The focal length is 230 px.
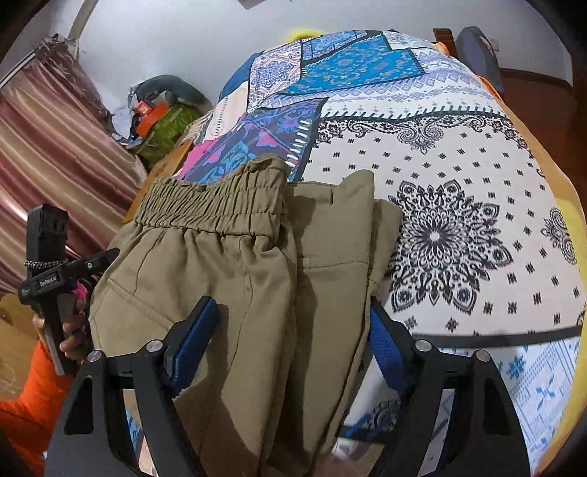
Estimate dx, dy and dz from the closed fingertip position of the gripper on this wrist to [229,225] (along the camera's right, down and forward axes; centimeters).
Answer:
(-3.7, -4.8, 1.0)

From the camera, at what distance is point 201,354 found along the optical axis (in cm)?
8.4

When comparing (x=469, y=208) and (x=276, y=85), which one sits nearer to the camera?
(x=469, y=208)

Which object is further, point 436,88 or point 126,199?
point 126,199

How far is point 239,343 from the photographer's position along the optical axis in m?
0.098

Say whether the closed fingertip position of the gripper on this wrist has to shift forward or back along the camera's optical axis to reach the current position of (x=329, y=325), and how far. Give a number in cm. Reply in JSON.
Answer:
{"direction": "back", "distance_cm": 2.9}

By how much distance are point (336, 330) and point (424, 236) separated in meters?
0.083

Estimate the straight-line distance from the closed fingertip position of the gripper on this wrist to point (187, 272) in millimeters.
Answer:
66

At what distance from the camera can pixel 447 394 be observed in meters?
0.067

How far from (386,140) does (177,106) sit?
1764 millimetres

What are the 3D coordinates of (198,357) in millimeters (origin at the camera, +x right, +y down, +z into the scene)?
(-37, 48, 81)

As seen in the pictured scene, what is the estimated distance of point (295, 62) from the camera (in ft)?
1.517

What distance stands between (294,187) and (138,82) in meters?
2.142

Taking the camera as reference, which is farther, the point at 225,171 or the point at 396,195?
the point at 225,171

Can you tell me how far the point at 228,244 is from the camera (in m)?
0.136

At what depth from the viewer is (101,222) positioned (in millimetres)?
1243

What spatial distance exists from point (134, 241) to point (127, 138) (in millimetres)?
1878

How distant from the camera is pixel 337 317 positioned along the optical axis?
0.100 m

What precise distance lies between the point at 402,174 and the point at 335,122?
0.332ft

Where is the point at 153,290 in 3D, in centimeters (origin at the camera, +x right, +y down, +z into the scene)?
(-8.7, 3.1, 12.8)

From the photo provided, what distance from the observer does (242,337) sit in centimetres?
9.9

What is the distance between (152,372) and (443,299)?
0.134 m

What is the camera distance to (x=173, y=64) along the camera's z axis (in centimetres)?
112.8

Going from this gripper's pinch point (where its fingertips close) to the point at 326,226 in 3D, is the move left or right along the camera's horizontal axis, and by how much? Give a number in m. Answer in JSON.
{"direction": "right", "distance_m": 0.022}

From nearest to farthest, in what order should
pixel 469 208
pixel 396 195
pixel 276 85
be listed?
pixel 469 208, pixel 396 195, pixel 276 85

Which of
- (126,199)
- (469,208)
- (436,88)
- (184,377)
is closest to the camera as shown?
(184,377)

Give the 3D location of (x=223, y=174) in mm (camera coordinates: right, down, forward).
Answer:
(-74, -81, 252)
